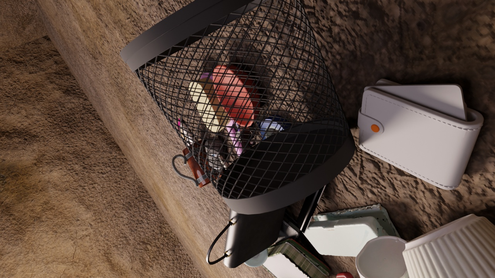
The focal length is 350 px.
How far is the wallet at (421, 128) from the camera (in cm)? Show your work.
Edges: (357, 121), (484, 121)
Actual size across the line of sight ≈ 13.0 cm
Size in the image = 484 - 357 = 127 px
Distance = focal length · actual size / size in the image = 350 · 13.0 / 127 = 35.8 cm
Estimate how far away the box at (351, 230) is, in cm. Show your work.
Edges: (308, 239), (393, 225)
Actual size across the line of sight ≈ 14.2 cm
Size in the image = √((393 - 308)² + (239 - 225)²) = 86 px
Distance = focal length · actual size / size in the image = 350 · 14.2 / 86 = 57.8 cm
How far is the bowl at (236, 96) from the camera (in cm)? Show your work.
Edges: (217, 65), (249, 126)
Actual size across the line of sight ≈ 12.6 cm
Size in the image = √((249 - 217)² + (126 - 65)²) = 69 px
Distance = focal length · actual size / size in the image = 350 · 12.6 / 69 = 63.9 cm
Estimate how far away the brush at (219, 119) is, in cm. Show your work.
Edges: (199, 79), (238, 155)
Actual size across the line of sight ≈ 18.8 cm
Size in the image = √((238 - 199)² + (155 - 79)²) = 85 px
Distance = focal length · actual size / size in the image = 350 · 18.8 / 85 = 77.4 cm
